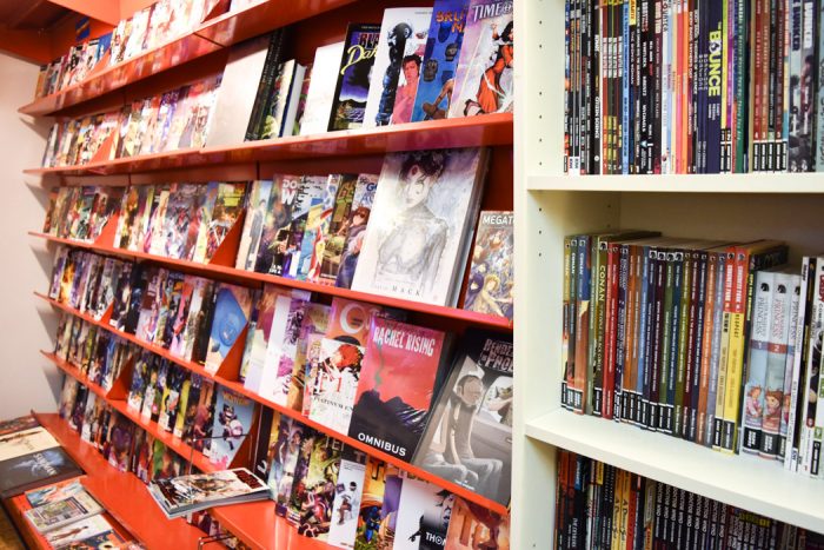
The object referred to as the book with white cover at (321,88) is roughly 0.2 meters long.
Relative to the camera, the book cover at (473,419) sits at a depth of 1.6 meters.
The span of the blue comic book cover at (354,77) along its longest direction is 0.2 meters.
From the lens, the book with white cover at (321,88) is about 1.9 meters away.
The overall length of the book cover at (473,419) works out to 0.3 meters.
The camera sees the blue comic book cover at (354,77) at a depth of 1.8 meters.
